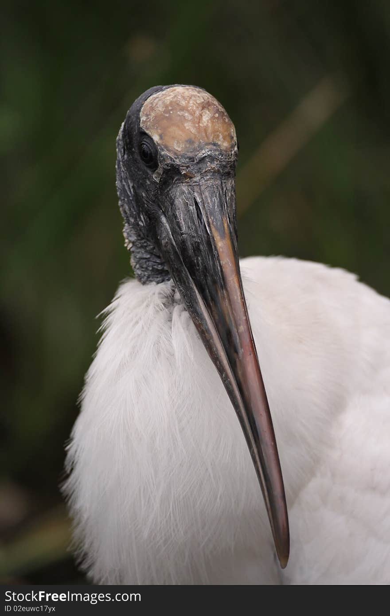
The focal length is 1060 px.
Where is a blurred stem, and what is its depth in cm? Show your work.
Position in the image: (288, 139)
Edge pixels: (238, 213), (339, 80)
Size in pixels = sqrt((339 - 238)**2 + (213 - 80)**2) = 167 px
True size ~ 12.0 cm
Distance from the camera = focal length * true size / size in pixels = 1060 * 12.0 / 167 = 76.2 cm
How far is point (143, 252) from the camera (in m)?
0.498
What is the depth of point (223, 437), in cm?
46.4
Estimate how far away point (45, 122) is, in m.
0.738
